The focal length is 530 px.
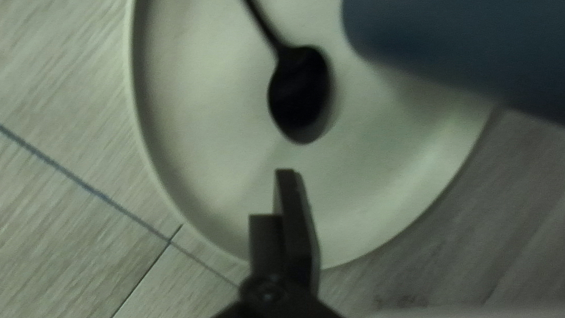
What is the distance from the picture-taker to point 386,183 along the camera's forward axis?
1.167ft

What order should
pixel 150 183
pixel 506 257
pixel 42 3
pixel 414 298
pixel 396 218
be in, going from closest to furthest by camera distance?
pixel 42 3, pixel 150 183, pixel 396 218, pixel 414 298, pixel 506 257

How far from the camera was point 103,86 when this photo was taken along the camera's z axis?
0.234 metres

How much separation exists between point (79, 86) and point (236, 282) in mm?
149

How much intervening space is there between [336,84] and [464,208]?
17.8 cm

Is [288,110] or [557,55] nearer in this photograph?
[557,55]

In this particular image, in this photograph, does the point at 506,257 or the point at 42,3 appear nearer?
the point at 42,3

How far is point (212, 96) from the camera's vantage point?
0.263 metres

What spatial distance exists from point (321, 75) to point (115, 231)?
13.1cm

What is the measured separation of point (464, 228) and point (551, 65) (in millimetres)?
259

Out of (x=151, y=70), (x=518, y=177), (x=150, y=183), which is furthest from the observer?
(x=518, y=177)

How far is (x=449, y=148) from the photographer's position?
1.191ft

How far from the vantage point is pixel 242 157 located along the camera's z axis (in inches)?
11.23

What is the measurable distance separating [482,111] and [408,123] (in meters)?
0.051

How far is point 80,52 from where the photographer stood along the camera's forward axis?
0.735 ft

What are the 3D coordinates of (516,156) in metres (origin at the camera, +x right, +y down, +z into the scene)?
(0.185, -0.001, 0.443)

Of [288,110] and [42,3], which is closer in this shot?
[42,3]

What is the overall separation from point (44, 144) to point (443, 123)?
25.2 centimetres

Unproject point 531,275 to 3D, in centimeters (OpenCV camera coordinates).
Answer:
(23.3, 11.0, 51.9)

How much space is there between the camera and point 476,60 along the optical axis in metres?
0.222

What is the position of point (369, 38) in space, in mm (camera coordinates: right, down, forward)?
(43, -61, 279)

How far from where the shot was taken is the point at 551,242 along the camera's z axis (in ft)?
1.710

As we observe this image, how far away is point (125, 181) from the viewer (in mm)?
253
